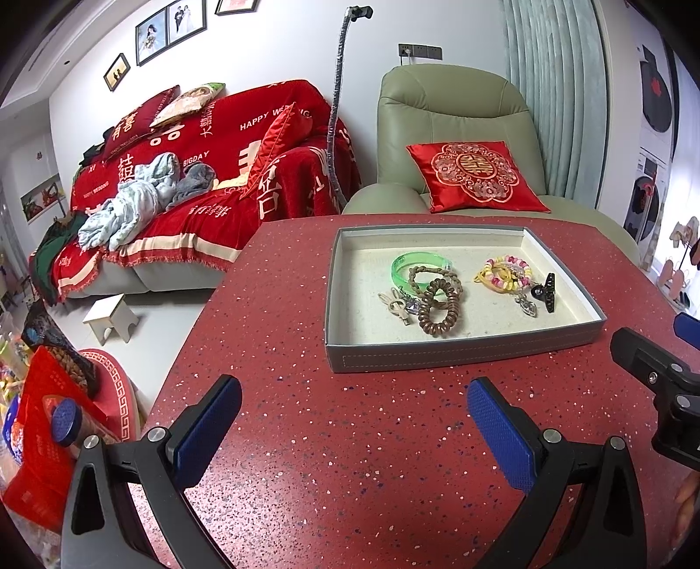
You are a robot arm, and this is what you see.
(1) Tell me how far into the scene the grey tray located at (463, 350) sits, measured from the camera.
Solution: Depth: 205 mm.
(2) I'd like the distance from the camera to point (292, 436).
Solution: 183 mm or so.
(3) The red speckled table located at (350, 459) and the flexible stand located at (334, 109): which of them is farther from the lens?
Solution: The flexible stand is more distant.
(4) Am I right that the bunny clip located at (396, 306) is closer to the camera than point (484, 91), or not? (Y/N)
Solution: Y
